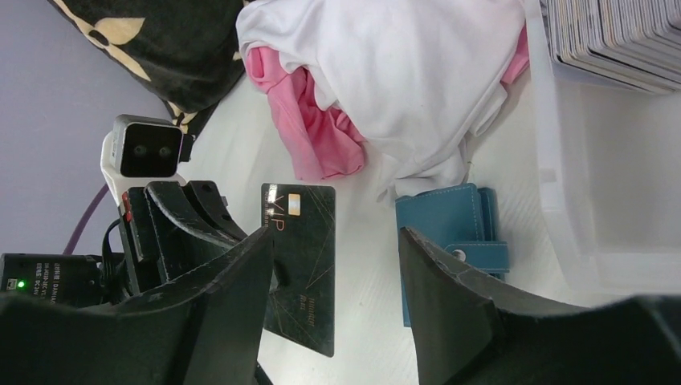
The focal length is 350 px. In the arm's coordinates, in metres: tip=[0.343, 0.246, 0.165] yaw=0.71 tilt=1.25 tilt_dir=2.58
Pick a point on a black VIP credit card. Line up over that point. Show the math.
Black VIP credit card: pixel (299, 206)
Where the gripper would land: (476, 253)
Offset right in the picture: about -0.032 m
Offset up in the picture: about 0.017 m
Picture right, in the arm's axes = (cos(yaw), sin(yaw)) = (cos(0.71), sin(0.71)) = (0.758, 0.652)
Picture up, in the arm's axes = (-sin(yaw), cos(yaw)) = (-0.652, 0.758)
Move = offset right * picture right + offset up * picture up = -0.032 * (0.758, 0.652) + 0.017 * (-0.652, 0.758) = (-0.035, -0.008) m
Goal = tip + move = (0.343, 0.246) + (-0.035, -0.008) = (0.308, 0.238) m
Distance to move = sqrt((-0.035)^2 + (-0.008)^2) = 0.036 m
Lined up already (within 0.02 m)? 0.036 >= 0.02, so no
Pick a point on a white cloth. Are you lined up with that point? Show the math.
White cloth: pixel (405, 59)
Where the gripper would land: (476, 253)
Offset right in the picture: about -0.014 m
Offset up in the picture: about 0.140 m
Picture right, in the arm's axes = (cos(yaw), sin(yaw)) = (cos(0.71), sin(0.71)) = (0.758, 0.652)
Picture up, in the arm's axes = (-sin(yaw), cos(yaw)) = (-0.652, 0.758)
Move = offset right * picture right + offset up * picture up = -0.014 * (0.758, 0.652) + 0.140 * (-0.652, 0.758) = (-0.102, 0.097) m
Goal = tip + move = (0.343, 0.246) + (-0.102, 0.097) = (0.241, 0.343) m
Distance to move = sqrt((-0.102)^2 + 0.097^2) = 0.141 m
Lined up (within 0.02 m)? 0.141 >= 0.02, so no
